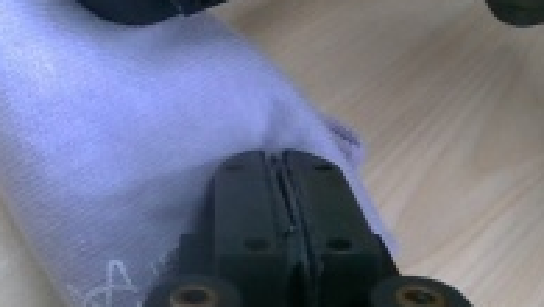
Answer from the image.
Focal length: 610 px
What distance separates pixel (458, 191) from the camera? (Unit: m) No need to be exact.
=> 0.16 m
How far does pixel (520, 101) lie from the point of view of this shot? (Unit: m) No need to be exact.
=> 0.19 m
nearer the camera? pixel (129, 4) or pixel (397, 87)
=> pixel (129, 4)
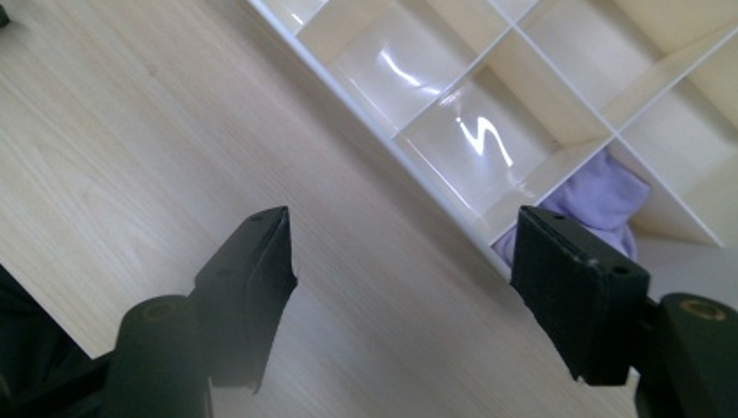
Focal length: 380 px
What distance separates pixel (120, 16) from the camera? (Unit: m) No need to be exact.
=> 0.21 m
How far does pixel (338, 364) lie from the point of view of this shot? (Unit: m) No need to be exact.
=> 0.21 m
